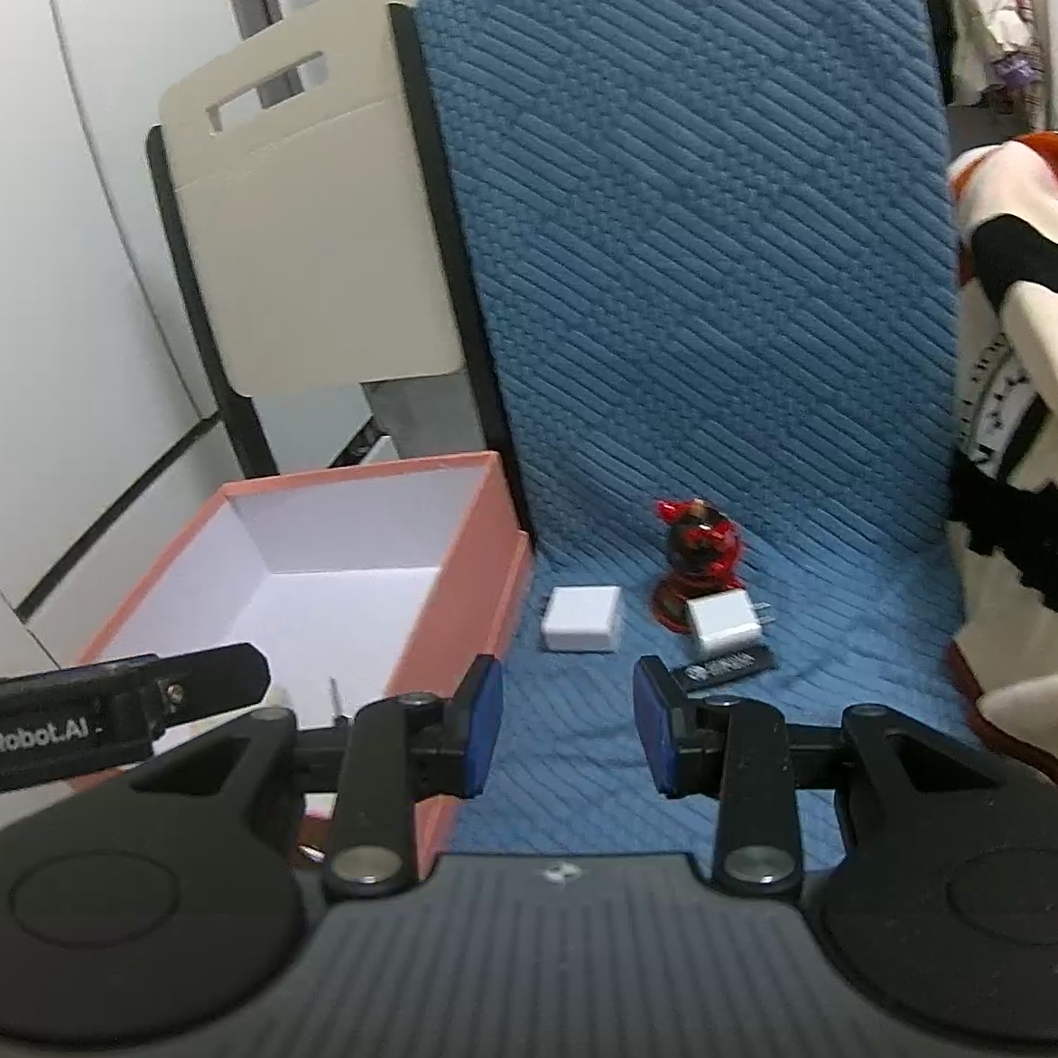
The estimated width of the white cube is 5.9 cm.
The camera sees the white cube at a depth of 49.1 cm.
